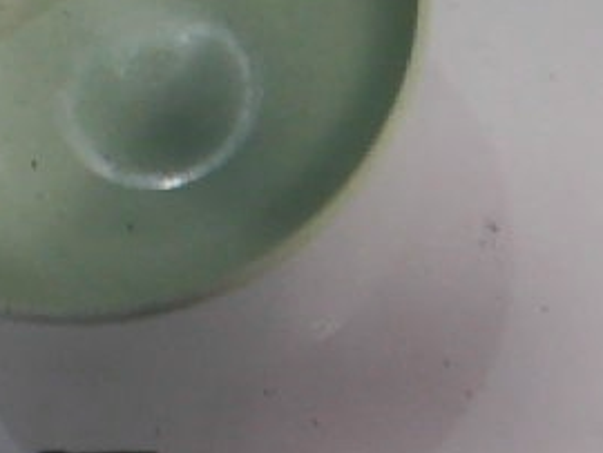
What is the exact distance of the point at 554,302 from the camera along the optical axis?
0.265 m

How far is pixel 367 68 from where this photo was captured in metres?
0.257

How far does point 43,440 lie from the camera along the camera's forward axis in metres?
0.266

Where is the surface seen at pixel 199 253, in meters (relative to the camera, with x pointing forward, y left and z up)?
(0.270, 0.025, -0.007)

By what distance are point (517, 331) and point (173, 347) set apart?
84 millimetres

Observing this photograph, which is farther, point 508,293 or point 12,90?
point 12,90

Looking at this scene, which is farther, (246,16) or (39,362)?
(246,16)

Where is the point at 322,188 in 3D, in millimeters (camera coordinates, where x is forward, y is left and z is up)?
(249, -5, 9)

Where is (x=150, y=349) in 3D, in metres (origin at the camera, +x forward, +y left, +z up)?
(0.270, 0.036, -0.030)

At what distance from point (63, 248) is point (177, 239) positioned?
0.027m

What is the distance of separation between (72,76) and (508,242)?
11.9 centimetres

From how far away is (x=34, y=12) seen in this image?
0.969 ft

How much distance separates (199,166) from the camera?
0.280m

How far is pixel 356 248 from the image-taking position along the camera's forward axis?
0.894ft

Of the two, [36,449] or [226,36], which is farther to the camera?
[226,36]

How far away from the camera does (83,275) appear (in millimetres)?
270

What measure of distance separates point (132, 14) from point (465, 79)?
88mm

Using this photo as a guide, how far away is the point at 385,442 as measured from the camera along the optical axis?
260 mm

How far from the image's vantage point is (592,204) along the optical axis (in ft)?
0.889

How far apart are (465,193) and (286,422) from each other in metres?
0.072
